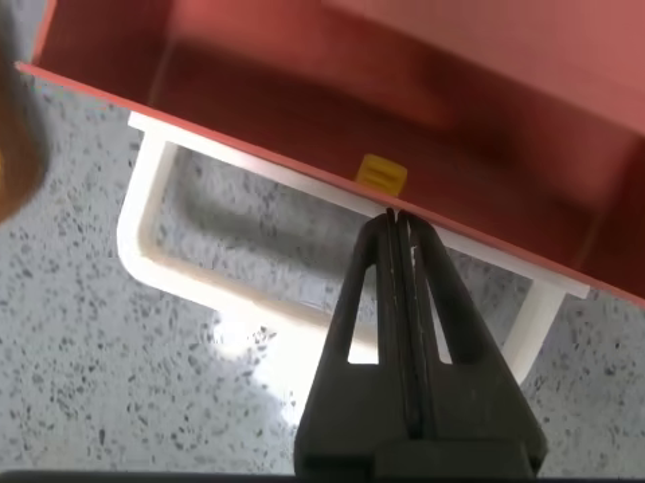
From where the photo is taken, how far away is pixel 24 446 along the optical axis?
209 mm

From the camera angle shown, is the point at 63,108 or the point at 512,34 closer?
the point at 512,34

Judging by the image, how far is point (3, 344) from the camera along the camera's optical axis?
20.3 centimetres

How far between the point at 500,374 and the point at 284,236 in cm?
12.9

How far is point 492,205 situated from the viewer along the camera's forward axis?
161 millimetres

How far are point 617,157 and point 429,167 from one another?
0.230 feet

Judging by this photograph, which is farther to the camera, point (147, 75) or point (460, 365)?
point (147, 75)

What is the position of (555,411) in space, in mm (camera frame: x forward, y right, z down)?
(192, 108, 79)

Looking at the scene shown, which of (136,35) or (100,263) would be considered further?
(100,263)

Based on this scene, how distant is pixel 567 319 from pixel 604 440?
0.063 m

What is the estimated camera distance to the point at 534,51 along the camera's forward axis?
0.103 m

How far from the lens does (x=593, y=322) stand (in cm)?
18.6

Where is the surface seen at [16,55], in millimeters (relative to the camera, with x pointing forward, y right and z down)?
(187, -123, -75)

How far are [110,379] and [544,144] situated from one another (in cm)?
20.8

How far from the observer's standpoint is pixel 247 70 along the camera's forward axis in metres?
0.169

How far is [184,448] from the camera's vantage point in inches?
8.06

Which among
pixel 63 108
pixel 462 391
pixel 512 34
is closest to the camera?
pixel 462 391

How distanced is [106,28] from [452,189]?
122 millimetres

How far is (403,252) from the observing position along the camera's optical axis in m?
0.099

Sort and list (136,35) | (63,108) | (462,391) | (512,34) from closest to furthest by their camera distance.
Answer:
(462,391) < (512,34) < (136,35) < (63,108)

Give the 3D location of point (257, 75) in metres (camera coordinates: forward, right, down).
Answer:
(0.168, -0.024, -0.063)

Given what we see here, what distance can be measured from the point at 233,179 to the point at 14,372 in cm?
13.2

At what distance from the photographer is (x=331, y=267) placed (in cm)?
19.0
